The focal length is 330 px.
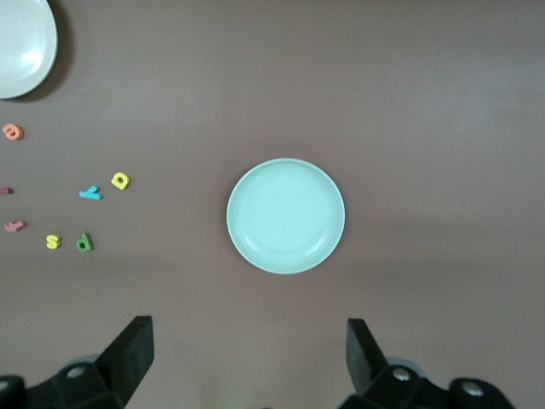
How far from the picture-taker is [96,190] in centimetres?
56.7

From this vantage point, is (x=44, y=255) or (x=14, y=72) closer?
(x=14, y=72)

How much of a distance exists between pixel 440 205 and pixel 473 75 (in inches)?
8.62

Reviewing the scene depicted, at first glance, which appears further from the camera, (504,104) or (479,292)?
(479,292)

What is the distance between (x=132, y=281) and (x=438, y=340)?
583mm

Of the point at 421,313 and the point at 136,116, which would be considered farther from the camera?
the point at 421,313

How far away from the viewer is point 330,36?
52.2cm

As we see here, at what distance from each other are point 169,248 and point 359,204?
13.60 inches

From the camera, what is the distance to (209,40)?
20.64 inches

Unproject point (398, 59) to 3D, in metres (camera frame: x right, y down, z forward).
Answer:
(0.199, -0.237, 0.528)

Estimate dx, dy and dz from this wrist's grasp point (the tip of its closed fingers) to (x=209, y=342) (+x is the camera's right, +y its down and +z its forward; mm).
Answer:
(-114, 201, 462)

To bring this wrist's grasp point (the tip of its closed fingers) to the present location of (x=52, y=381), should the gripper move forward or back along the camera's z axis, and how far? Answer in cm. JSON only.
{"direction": "back", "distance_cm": 6.0}

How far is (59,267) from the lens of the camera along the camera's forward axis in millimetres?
599

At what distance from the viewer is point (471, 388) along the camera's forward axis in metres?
0.095

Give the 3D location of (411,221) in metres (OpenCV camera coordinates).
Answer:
(0.241, 0.028, 0.578)

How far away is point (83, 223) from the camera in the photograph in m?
0.583

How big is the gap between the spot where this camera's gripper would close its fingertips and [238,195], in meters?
0.403

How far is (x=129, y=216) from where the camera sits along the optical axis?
58.0cm

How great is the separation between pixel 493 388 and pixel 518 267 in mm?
625

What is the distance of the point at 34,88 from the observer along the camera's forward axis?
519 mm

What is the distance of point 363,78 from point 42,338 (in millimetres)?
754

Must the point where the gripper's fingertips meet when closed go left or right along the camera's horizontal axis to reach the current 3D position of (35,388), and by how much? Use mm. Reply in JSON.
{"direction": "left", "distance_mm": 68}

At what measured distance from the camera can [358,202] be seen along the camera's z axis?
1.878 ft

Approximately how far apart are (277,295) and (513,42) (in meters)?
0.575

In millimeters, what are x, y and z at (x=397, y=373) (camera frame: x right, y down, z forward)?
(39, 53, 103)
